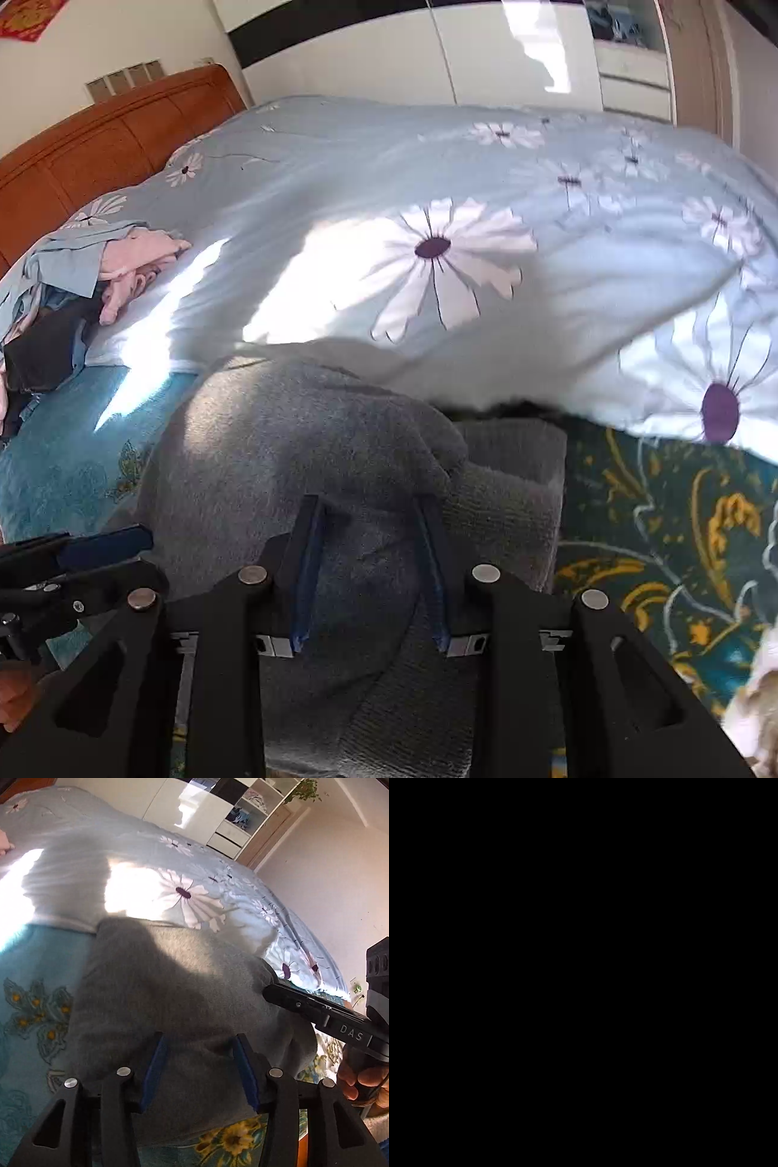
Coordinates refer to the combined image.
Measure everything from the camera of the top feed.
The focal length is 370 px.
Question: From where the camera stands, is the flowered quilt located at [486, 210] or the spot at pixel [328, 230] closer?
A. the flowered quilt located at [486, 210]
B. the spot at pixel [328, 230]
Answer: A

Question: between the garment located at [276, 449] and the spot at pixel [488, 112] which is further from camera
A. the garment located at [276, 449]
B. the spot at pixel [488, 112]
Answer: B

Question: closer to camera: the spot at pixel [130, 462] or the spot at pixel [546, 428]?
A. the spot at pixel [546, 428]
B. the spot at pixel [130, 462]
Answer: A

